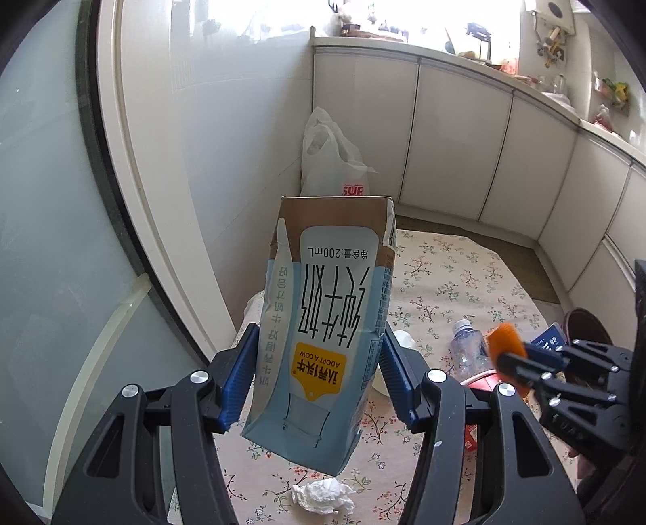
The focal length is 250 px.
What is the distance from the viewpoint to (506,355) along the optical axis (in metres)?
0.144

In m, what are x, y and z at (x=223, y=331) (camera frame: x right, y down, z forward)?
(-0.136, 0.092, 0.333)

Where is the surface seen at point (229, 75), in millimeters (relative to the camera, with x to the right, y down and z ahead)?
(-173, -376, 356)

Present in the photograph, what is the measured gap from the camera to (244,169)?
523mm

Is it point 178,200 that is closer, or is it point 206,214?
point 178,200

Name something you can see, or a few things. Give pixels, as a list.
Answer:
- crumpled tissue [323,496]
- glass door [48,242]

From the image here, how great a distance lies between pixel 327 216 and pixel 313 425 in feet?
0.268

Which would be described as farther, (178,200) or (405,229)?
(405,229)

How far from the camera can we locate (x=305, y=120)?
823 millimetres

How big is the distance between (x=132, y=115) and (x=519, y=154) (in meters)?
1.210

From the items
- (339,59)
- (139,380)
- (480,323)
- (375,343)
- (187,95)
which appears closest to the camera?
(375,343)

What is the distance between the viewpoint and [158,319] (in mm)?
218

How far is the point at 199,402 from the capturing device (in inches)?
2.45

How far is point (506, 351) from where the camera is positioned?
148 mm

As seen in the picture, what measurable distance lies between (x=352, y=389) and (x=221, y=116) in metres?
0.488

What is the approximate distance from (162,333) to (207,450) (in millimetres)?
231

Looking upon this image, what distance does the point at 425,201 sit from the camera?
1.012 m

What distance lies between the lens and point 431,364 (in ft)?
1.077
